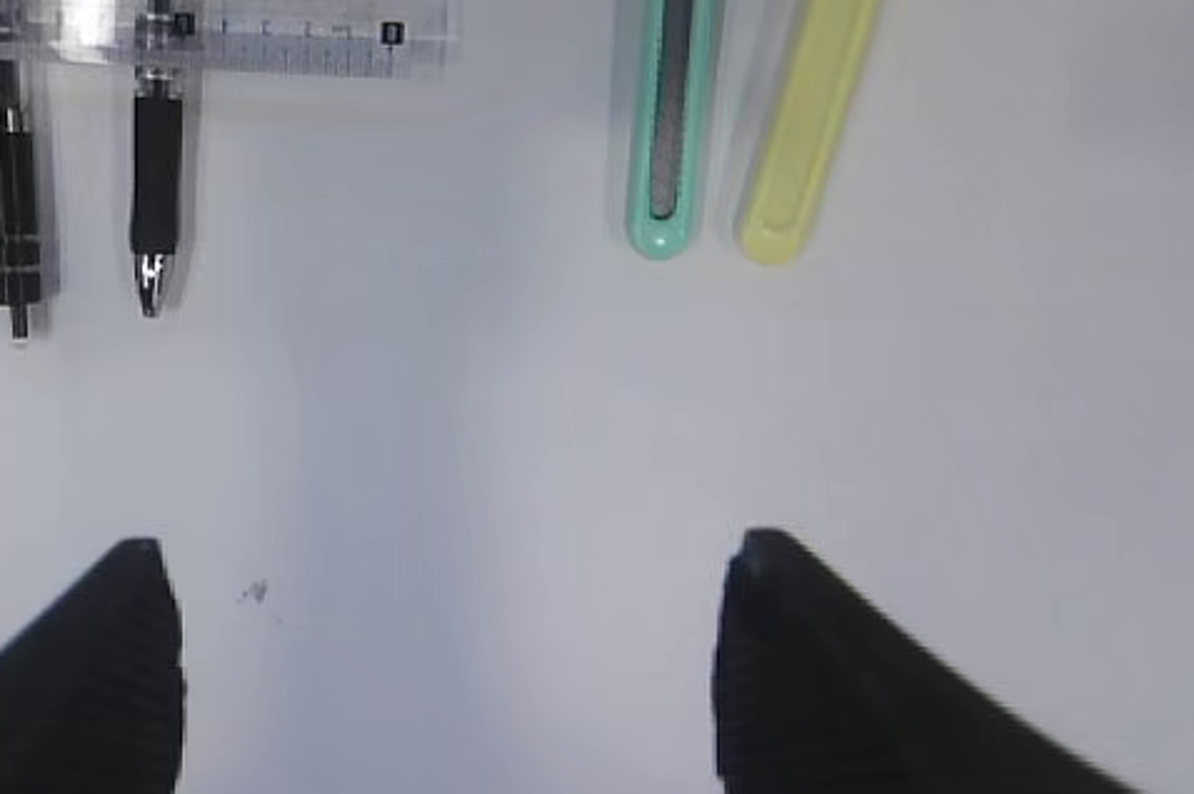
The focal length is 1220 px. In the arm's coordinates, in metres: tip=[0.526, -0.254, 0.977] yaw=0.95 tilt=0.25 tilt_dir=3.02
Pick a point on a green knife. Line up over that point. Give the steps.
Green knife: at (685, 11)
Going straight down, the gripper lands at: (516, 262)
Error right in the picture ≈ 0.037 m
Error up in the picture ≈ 0.060 m
Picture right, in the arm's axes = (cos(yaw), sin(yaw)) = (cos(0.95), sin(0.95)) = (0.582, 0.813)
Picture up, in the arm's axes = (-sin(yaw), cos(yaw)) = (-0.813, 0.582)
Move = error right × picture right + error up × picture up = 0.037 × (0.582, 0.813) + 0.060 × (-0.813, 0.582) = (-0.027, 0.065) m
New position = tip + move = (0.526, -0.254) + (-0.027, 0.065) = (0.499, -0.189) m
Distance to move = √((-0.027)² + 0.065²) = 0.070 m
Lined up before the move (within 0.02 m)? 0.070 ≥ 0.02, so no
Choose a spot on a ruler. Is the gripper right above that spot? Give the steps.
Ruler: at (108, 6)
Going straight down, the gripper lands at: (516, 262)
Error right in the picture ≈ -0.100 m
Error up in the picture ≈ 0.061 m
Picture right, in the arm's axes = (cos(yaw), sin(yaw)) = (cos(0.95), sin(0.95)) = (0.582, 0.813)
Picture up, in the arm's axes = (-sin(yaw), cos(yaw)) = (-0.813, 0.582)
Move = error right × picture right + error up × picture up = -0.100 × (0.582, 0.813) + 0.061 × (-0.813, 0.582) = (-0.108, -0.046) m
New position = tip + move = (0.526, -0.254) + (-0.108, -0.046) = (0.418, -0.300) m
Distance to move = √((-0.108)² + (-0.046)²) = 0.117 m
Lined up (within 0.02 m)? 0.117 ≥ 0.02, so no
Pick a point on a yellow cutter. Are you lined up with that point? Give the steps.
Yellow cutter: at (843, 11)
Going straight down, the gripper lands at: (516, 262)
Error right in the picture ≈ 0.073 m
Error up in the picture ≈ 0.060 m
Picture right, in the arm's axes = (cos(yaw), sin(yaw)) = (cos(0.95), sin(0.95)) = (0.582, 0.813)
Picture up, in the arm's axes = (-sin(yaw), cos(yaw)) = (-0.813, 0.582)
Move = error right × picture right + error up × picture up = 0.073 × (0.582, 0.813) + 0.060 × (-0.813, 0.582) = (-0.006, 0.094) m
New position = tip + move = (0.526, -0.254) + (-0.006, 0.094) = (0.520, -0.160) m
Distance to move = √((-0.006)² + 0.094²) = 0.094 m
Lined up (within 0.02 m)? 0.094 ≥ 0.02, so no
